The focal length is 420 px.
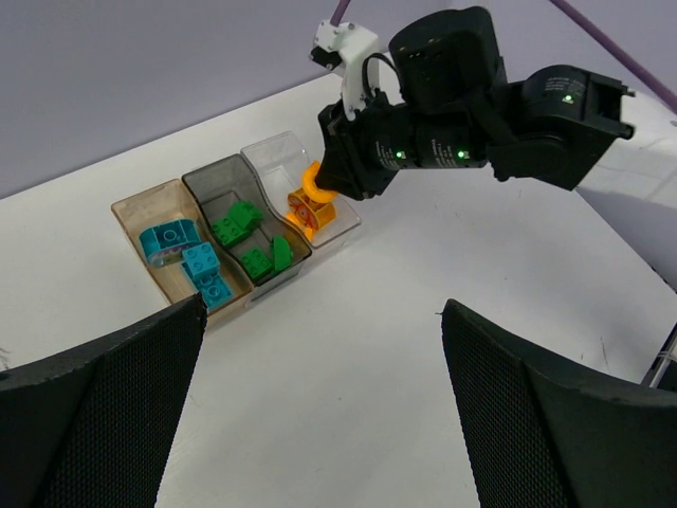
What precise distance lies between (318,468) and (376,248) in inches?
11.38

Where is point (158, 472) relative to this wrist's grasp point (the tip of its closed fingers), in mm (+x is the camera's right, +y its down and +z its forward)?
(-44, 42, -36)

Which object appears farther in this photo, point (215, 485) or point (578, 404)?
point (215, 485)

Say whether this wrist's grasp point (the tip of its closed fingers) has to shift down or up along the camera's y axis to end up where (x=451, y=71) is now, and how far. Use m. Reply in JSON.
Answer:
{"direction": "up", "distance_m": 0.148}

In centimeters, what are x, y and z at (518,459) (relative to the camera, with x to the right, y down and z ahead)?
(3.8, 4.2, 8.5)

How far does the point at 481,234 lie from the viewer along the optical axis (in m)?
0.655

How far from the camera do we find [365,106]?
0.383 metres

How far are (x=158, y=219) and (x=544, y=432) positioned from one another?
500 millimetres

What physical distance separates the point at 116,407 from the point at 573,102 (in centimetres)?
31.7

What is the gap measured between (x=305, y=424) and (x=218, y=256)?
0.710 ft

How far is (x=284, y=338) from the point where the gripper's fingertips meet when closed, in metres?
0.359

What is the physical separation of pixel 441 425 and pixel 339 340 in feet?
0.534

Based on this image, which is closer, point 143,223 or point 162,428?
point 162,428

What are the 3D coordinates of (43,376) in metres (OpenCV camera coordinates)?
(-0.055, 0.023, 0.077)

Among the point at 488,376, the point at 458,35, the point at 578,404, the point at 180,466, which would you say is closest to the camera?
the point at 578,404

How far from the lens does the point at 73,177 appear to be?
50.7cm

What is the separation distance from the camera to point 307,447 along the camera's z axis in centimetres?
45.1

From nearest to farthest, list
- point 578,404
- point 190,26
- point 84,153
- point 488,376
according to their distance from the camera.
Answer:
1. point 578,404
2. point 488,376
3. point 190,26
4. point 84,153

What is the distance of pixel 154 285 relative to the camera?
47.9cm

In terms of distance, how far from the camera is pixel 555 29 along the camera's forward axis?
696mm

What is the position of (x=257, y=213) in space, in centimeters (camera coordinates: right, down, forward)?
(-10.0, -5.5, 52.2)

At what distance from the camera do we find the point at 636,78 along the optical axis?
651mm

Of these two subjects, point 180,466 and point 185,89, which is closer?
point 180,466

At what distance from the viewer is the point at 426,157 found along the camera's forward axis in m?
0.352

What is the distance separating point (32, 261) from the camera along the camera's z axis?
45.2cm

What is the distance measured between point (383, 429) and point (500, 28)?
730 millimetres

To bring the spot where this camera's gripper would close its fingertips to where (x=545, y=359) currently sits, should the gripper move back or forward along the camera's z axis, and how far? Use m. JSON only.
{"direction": "back", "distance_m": 0.060}
